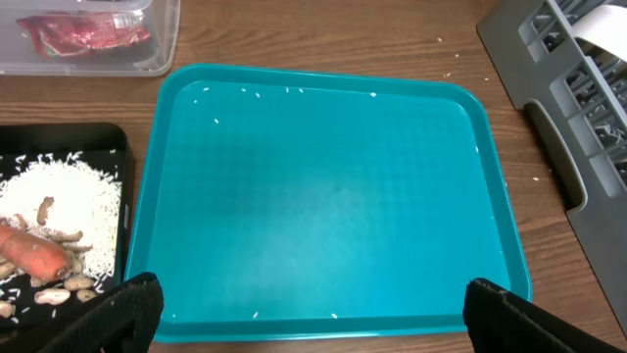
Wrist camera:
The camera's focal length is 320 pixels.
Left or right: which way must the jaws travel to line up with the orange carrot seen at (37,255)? left
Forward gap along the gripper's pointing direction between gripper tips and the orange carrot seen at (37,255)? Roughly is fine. approximately 14 cm
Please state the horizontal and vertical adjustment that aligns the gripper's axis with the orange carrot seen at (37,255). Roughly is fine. left: 23 cm; down: 10 cm
